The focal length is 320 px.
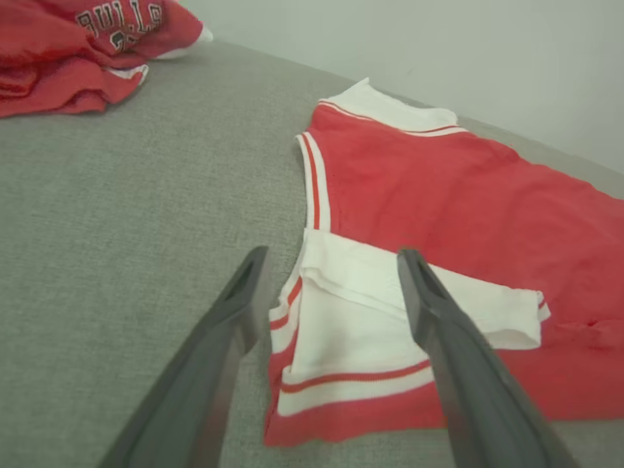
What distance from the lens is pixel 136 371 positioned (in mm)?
128

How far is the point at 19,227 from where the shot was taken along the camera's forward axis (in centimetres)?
14.9

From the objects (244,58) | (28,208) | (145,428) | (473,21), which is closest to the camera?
(145,428)

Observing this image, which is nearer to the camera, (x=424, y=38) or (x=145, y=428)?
(x=145, y=428)

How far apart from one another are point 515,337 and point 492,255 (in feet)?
0.258

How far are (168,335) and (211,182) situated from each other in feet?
0.299

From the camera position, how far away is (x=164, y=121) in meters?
0.217

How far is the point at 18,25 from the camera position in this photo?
0.589ft

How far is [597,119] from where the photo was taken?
0.666 m

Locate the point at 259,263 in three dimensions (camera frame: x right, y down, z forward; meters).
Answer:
(-0.016, 0.009, 0.098)

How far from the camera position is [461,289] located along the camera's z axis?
0.567 ft

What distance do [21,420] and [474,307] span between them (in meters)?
0.197

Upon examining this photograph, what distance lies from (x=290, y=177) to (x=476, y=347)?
0.163 m

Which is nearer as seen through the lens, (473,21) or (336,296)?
(336,296)

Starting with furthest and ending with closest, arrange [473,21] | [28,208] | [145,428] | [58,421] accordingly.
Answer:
[473,21] > [28,208] > [58,421] > [145,428]

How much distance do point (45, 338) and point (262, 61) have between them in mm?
323

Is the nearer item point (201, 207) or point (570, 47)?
point (201, 207)

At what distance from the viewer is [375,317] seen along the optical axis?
154 mm

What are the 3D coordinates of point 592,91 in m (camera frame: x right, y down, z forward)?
(0.589, -0.299, 0.620)

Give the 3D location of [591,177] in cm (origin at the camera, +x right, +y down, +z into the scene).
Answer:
(39.8, -8.0, 42.7)

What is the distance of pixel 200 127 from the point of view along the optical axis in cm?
22.2

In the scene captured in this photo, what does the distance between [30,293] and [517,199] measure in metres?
0.332

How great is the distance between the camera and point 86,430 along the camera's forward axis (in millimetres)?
114
